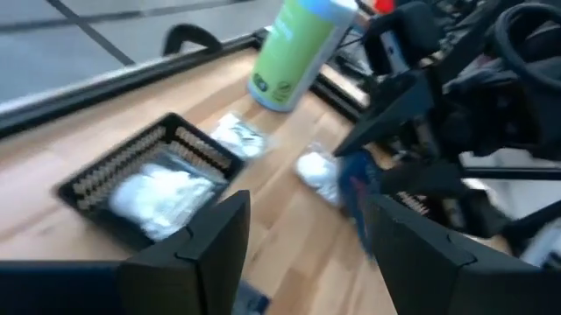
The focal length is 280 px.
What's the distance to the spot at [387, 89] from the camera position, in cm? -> 22.3
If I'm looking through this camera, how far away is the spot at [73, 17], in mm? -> 1782
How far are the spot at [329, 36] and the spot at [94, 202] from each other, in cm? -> 38.3
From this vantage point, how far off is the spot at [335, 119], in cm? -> 62.8
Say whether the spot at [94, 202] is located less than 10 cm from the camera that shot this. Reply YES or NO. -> NO
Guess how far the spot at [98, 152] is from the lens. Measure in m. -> 0.328
